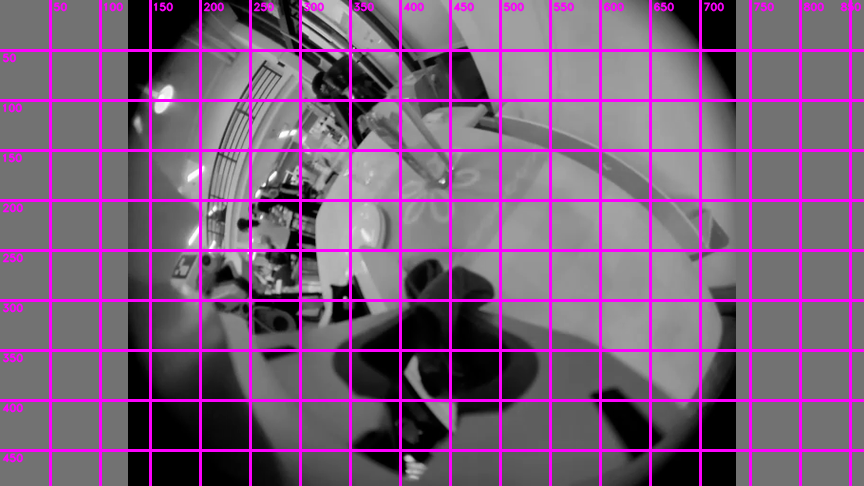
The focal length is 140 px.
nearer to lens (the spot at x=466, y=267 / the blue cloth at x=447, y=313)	blue cloth at x=447, y=313
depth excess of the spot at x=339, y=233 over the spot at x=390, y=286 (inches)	9.8
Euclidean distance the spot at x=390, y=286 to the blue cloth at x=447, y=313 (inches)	3.0
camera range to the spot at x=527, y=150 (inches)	6.5
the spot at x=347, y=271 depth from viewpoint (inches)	12.2
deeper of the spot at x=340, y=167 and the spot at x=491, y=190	spot at x=340, y=167
